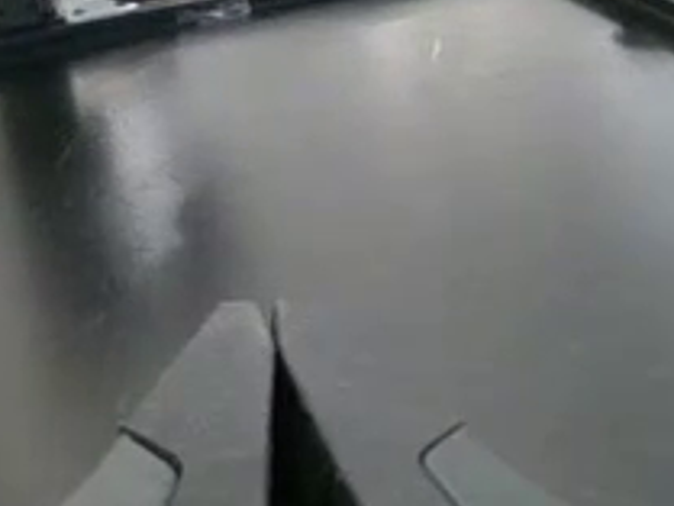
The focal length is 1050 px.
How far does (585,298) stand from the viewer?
41.9 cm

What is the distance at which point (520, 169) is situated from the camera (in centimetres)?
52.5

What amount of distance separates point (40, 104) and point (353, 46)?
0.707 feet

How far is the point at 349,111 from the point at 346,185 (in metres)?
0.100

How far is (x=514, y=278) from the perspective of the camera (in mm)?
435

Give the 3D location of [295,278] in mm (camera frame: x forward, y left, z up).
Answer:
(444, 19, -10)

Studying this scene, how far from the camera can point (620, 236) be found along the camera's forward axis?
0.459 m

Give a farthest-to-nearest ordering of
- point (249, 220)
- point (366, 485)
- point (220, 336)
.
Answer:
point (249, 220) → point (220, 336) → point (366, 485)

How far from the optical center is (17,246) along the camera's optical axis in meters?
0.494

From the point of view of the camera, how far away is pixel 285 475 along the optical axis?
8.8cm

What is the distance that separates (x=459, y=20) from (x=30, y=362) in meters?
0.451

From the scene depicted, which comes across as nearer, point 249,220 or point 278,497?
point 278,497

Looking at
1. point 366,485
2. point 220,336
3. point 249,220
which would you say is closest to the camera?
point 366,485

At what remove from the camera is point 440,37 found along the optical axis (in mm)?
721

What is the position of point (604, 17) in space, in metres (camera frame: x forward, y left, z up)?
(0.720, -0.171, 0.156)

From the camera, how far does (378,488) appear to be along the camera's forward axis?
69mm

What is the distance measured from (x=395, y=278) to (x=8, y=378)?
0.161 meters

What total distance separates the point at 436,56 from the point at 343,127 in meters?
0.123

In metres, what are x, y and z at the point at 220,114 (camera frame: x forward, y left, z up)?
(0.626, 0.071, 0.084)

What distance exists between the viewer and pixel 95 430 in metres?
0.360

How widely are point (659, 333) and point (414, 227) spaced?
0.124m

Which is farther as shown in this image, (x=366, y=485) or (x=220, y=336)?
(x=220, y=336)
